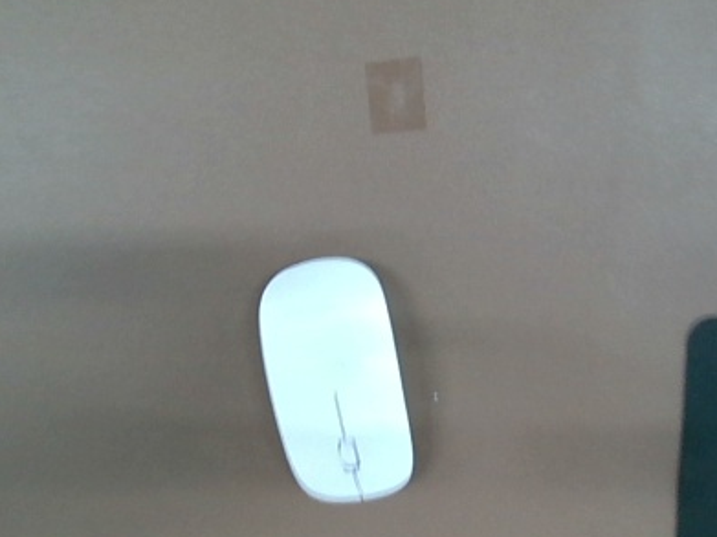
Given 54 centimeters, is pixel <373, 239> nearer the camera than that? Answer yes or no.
Yes.

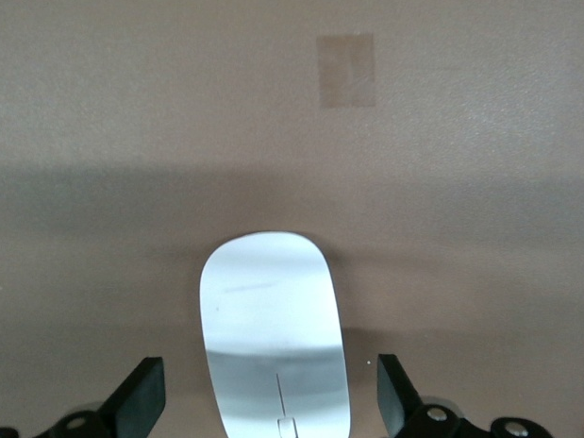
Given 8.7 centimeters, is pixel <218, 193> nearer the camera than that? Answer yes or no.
No.

